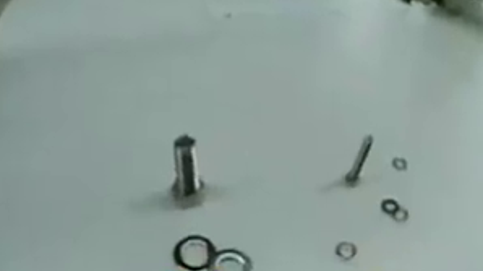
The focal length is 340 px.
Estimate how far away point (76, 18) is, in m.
0.525
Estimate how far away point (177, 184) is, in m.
0.303
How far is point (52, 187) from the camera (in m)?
0.275
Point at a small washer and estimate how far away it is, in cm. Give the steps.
Position in the image: (227, 255)
Edge pixels: (209, 270), (252, 270)
Apparent span = 252 - 209 = 43 px
Actual span: about 3.4 cm
Distance from the camera = focal length * actual span / apparent span = 340 * 3.4 / 43 = 26.9 cm
